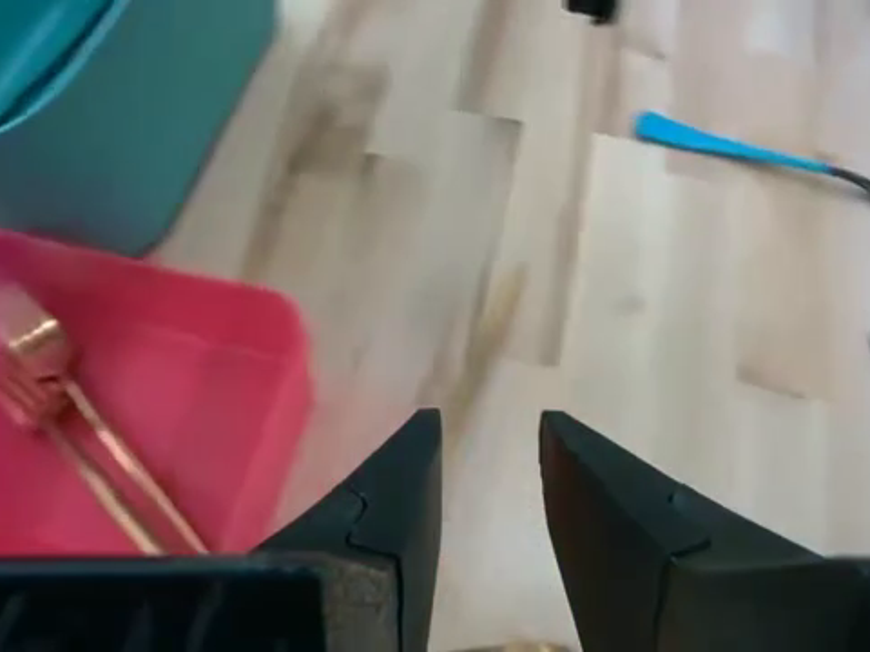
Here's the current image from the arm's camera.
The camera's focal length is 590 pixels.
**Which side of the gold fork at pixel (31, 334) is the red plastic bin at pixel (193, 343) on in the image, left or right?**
right

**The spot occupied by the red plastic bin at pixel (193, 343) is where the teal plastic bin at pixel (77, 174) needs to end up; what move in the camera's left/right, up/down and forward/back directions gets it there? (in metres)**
0.026 m to the right, 0.072 m down, 0.055 m forward

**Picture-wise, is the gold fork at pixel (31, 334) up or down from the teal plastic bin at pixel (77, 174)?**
down

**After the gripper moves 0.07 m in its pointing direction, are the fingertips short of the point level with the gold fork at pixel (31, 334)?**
yes

